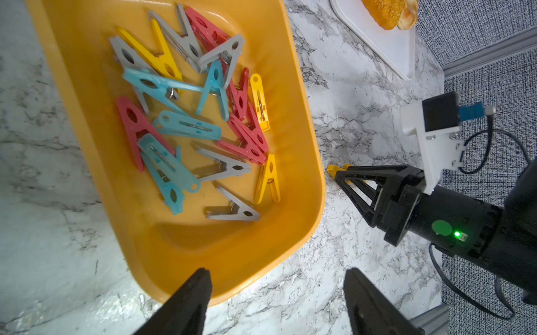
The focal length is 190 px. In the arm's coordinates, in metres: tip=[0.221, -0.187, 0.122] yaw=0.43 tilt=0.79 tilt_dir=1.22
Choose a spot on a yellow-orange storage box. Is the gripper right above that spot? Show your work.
Yellow-orange storage box: at (232, 261)
Going straight down, the gripper lands at: (209, 231)
Error right in the image ≈ 0.011 m
Error up in the image ≈ -0.019 m
Image right, in the arm's axes = (cos(yaw), sin(yaw)) = (cos(0.43), sin(0.43)) = (0.909, 0.417)
Image up, in the arm's axes = (-sin(yaw), cos(yaw)) = (-0.417, 0.909)
Move = error right · image right + error up · image up = 0.011 · (0.909, 0.417) + (-0.019) · (-0.417, 0.909) = (0.018, -0.013) m
Target = tip + move = (0.221, -0.187) + (0.018, -0.013) = (0.239, -0.200) m
Length of the move = √(0.018² + (-0.013)²) = 0.022 m
Lined up (within 0.02 m)? 0.022 ≥ 0.02, so no
